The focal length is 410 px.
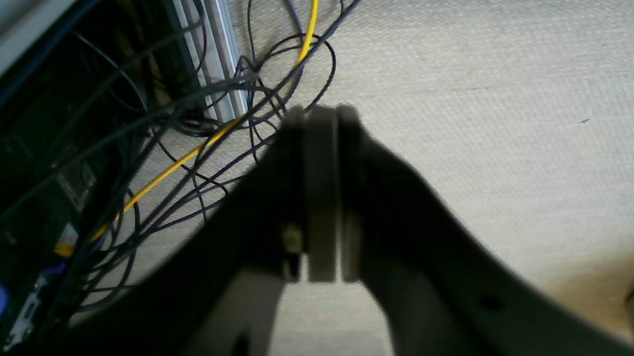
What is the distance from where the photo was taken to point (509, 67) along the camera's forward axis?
514mm

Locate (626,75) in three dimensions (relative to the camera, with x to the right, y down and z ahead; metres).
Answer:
(0.416, -0.138, 0.531)

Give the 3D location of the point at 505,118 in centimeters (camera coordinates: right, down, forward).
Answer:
(26.6, -8.4, 56.7)

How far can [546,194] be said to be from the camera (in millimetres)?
680

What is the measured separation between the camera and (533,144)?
1.978 feet

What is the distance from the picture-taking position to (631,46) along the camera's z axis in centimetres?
50.2

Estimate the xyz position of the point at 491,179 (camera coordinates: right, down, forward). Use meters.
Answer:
(0.277, 0.001, 0.647)

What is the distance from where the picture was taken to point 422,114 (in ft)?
1.823

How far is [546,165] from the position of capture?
0.634 meters

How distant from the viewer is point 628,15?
474mm

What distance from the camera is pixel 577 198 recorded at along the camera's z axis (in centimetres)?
69.1

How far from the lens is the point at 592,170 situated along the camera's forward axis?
64.8cm
